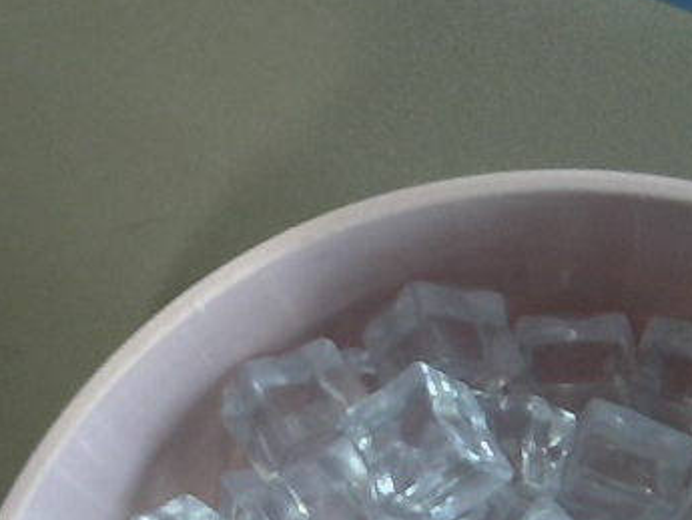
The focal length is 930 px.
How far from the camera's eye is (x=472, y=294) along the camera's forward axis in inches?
7.85

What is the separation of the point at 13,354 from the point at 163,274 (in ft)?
0.154

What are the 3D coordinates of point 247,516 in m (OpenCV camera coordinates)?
(-0.020, 0.054, 0.190)

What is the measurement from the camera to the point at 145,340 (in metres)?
0.149

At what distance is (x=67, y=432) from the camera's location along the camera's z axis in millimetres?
147

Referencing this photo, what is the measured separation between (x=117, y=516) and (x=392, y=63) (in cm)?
13.8

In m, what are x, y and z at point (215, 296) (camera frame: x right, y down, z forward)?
(-0.021, 0.006, 0.149)

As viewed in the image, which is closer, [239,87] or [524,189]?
[524,189]

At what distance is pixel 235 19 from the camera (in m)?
0.256

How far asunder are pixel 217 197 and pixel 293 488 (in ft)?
0.309

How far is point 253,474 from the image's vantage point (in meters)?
0.193

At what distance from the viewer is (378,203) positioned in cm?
15.0

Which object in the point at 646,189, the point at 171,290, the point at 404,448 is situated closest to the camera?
the point at 646,189

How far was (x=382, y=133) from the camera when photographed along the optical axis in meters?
0.251

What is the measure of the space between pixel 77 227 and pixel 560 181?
148 millimetres

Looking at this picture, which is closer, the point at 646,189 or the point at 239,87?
the point at 646,189

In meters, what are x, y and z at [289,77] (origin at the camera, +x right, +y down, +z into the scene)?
(-0.015, -0.049, 0.254)

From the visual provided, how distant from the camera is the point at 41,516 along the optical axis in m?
0.153

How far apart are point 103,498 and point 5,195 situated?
109mm

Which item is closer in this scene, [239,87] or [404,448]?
[404,448]

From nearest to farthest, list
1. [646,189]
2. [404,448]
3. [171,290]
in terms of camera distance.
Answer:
[646,189]
[404,448]
[171,290]

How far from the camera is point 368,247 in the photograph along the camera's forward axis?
6.40 inches
